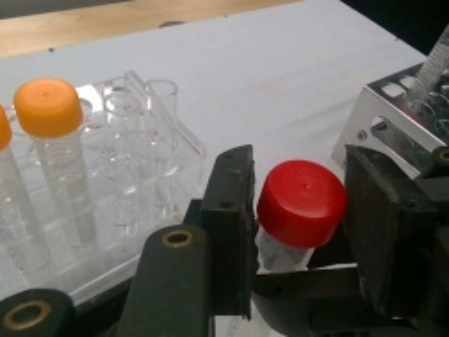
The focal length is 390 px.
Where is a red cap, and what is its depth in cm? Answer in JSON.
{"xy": [303, 195], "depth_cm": 9.6}
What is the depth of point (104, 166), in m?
0.184
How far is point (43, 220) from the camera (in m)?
0.162
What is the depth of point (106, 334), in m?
0.065
